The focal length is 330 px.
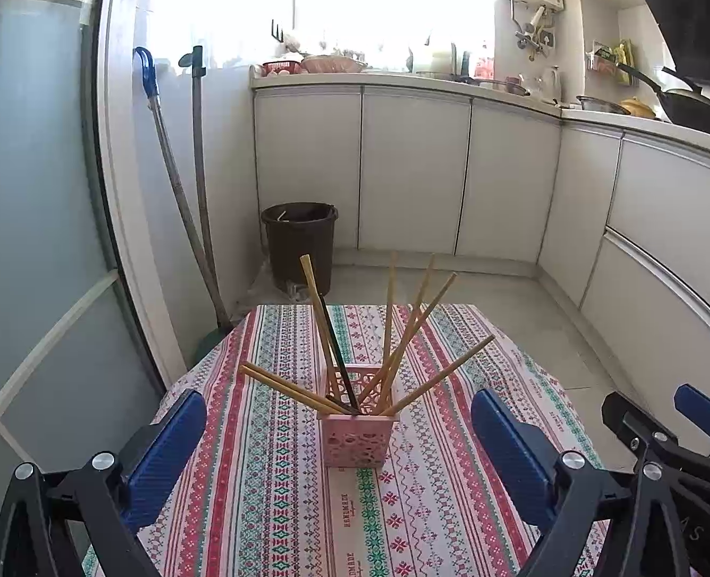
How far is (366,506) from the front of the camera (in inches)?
11.44

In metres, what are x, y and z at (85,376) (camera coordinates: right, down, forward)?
(-0.320, 0.101, 0.282)

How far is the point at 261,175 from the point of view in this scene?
1.183 m

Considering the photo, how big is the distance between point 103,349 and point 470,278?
130.1cm

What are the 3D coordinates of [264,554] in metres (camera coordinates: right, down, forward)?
(-0.085, 0.257, 0.231)

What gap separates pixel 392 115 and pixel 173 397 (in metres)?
1.094

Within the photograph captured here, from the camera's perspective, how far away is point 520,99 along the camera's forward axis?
0.974 metres

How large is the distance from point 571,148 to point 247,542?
143.0 centimetres

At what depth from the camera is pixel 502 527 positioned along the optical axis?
10.08 inches

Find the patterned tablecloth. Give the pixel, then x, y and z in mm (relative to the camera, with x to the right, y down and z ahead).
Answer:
(288, 487), at (-71, 216, 305)

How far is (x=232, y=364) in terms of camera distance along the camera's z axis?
0.485m

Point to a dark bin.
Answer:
(300, 242)

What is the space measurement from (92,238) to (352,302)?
2.970 ft

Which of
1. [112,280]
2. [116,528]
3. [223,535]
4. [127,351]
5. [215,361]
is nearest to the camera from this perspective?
[116,528]

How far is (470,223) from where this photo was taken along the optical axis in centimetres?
124.8

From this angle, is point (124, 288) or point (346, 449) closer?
point (346, 449)

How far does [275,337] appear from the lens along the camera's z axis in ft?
1.759

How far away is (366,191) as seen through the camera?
1.204 meters

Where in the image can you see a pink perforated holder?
[355, 436]

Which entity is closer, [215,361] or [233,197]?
[215,361]
